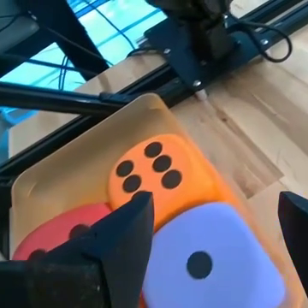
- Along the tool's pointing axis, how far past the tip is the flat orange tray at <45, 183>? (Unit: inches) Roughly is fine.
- 7 inches along the approach axis.
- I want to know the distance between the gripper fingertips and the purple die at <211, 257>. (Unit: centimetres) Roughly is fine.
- 8 centimetres away.
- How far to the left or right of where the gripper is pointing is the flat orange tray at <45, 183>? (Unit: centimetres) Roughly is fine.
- I'd say 19 centimetres left.
